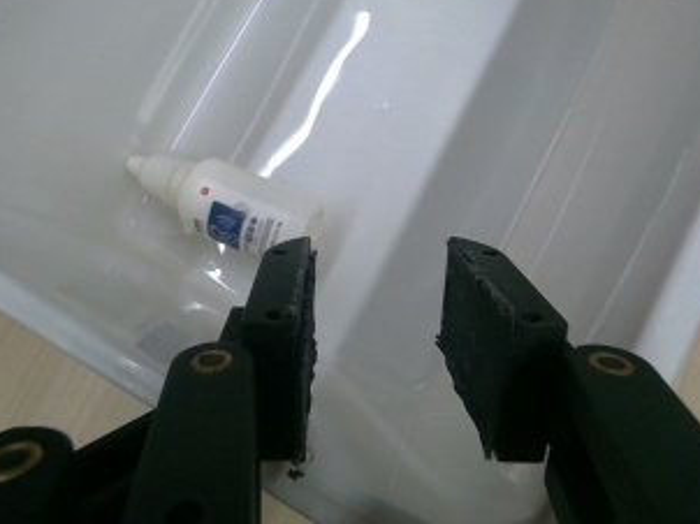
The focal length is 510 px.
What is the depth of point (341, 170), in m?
0.222
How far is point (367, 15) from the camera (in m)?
0.233
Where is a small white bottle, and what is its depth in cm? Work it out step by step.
Location: (239, 207)
Endpoints: (209, 235), (233, 167)
Span in pixels = sqrt((233 - 209)**2 + (235 - 167)**2) = 72 px
True span ~ 2.9 cm
Distance = focal length * true span / span in pixels = 510 * 2.9 / 72 = 20.5 cm
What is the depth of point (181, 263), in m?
0.217
